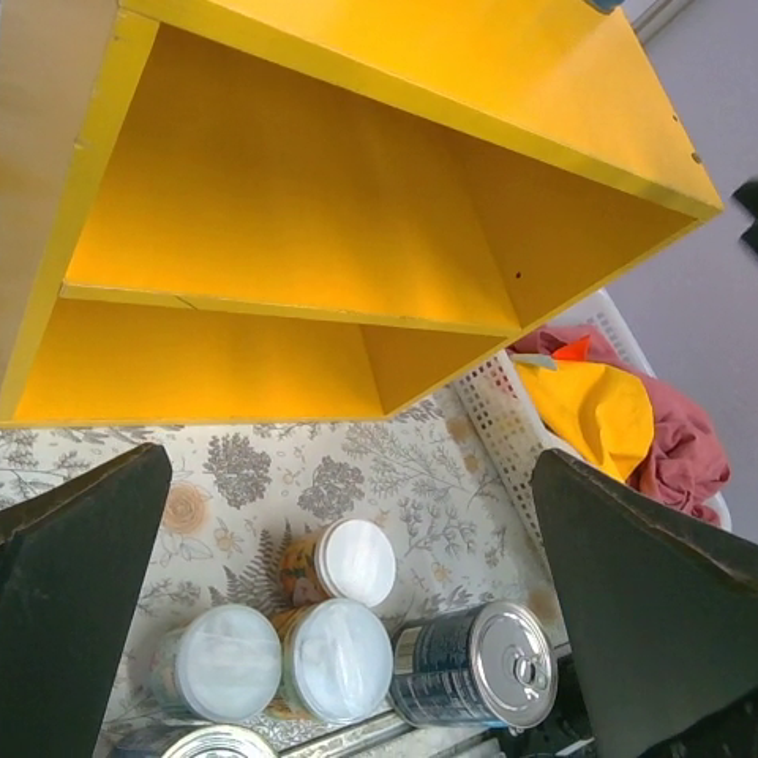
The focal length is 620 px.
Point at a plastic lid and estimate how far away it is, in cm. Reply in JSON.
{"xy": [231, 648], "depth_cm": 37.5}
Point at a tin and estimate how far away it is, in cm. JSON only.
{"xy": [479, 664], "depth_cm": 42.6}
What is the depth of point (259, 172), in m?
0.377
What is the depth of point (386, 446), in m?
0.603
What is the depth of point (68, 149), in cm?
21.7
